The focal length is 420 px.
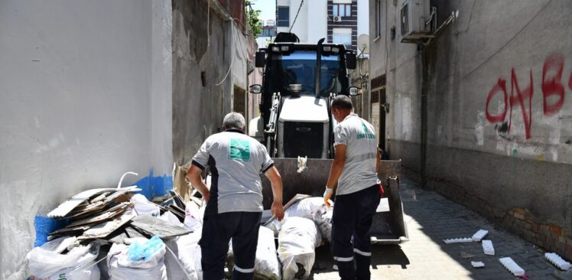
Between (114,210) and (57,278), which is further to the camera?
(114,210)

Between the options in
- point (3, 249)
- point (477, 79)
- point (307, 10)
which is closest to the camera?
point (3, 249)

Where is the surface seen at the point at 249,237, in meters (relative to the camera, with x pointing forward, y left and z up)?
(3.32, 0.29, -0.77)

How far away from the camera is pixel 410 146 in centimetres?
1019

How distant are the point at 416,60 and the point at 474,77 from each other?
10.3 ft

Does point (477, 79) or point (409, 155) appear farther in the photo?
point (409, 155)

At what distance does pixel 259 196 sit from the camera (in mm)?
3367

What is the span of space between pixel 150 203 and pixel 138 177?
712 mm

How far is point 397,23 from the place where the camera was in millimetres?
10906

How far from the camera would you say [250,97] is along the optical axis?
1509 cm

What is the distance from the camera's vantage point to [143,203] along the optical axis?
4.02m

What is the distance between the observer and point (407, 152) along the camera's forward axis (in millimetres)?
10430

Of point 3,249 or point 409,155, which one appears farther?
point 409,155

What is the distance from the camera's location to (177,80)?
592 centimetres

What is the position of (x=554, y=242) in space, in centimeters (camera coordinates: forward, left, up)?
(459, -295, -112)

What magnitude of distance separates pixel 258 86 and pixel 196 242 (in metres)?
3.74

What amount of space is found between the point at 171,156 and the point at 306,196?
1896 millimetres

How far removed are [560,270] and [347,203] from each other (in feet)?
7.87

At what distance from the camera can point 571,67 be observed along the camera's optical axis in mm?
4359

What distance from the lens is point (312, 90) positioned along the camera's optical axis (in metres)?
7.12

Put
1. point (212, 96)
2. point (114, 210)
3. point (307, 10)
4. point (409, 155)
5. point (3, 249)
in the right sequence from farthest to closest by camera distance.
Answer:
point (307, 10)
point (409, 155)
point (212, 96)
point (114, 210)
point (3, 249)

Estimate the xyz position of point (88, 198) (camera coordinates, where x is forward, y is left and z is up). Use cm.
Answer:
(346, 163, -48)

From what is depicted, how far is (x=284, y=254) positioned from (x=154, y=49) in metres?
2.89
